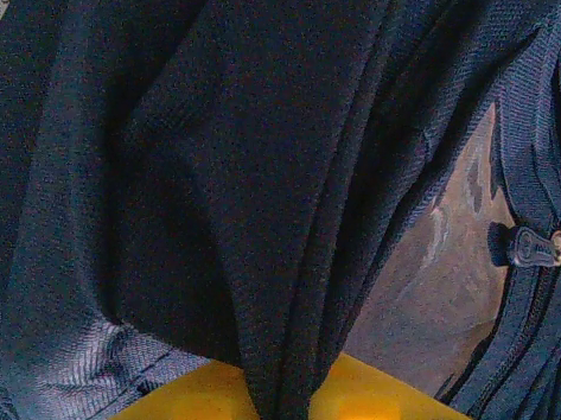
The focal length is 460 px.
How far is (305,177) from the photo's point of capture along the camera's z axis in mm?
87

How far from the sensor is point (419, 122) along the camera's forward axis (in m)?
0.13

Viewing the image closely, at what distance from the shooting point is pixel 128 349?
0.11 metres

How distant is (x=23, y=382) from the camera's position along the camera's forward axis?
0.378ft

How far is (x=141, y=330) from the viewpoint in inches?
3.94

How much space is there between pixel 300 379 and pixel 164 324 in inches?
1.46

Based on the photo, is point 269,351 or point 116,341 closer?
point 269,351

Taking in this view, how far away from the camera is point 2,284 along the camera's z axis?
12.8 centimetres

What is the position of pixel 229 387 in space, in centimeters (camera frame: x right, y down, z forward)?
(-0.8, 2.9, 7.6)

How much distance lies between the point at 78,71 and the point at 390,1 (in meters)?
0.07

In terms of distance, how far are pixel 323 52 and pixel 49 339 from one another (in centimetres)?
9.1

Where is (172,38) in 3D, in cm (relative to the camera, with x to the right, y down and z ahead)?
(-2.7, -4.2, 11.3)

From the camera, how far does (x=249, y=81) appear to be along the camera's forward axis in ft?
0.33

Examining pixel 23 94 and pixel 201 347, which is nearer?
pixel 201 347

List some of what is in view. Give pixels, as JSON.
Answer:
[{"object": "clear plastic pocket", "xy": [439, 275]}]

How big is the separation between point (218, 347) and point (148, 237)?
0.096 ft

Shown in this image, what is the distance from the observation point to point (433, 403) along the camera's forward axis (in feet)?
0.23
